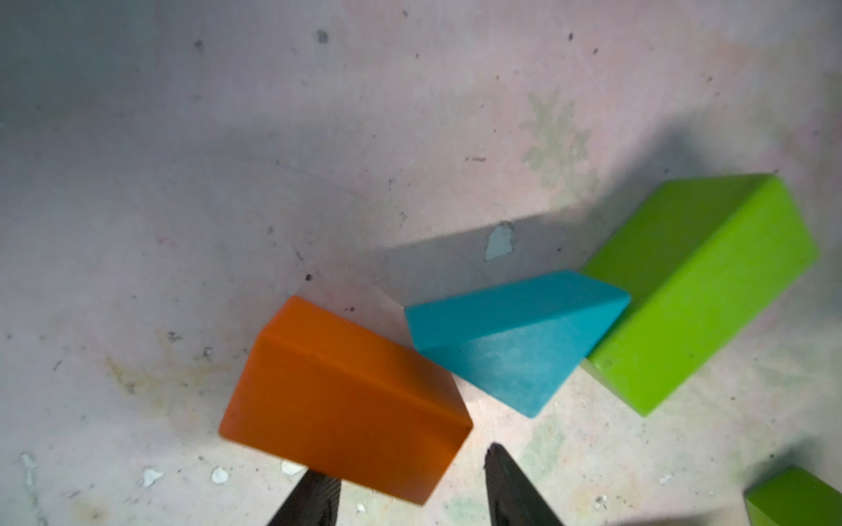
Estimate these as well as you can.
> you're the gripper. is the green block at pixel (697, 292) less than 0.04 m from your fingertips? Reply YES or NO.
NO
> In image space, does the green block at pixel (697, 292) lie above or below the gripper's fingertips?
above
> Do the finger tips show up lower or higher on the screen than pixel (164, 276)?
lower
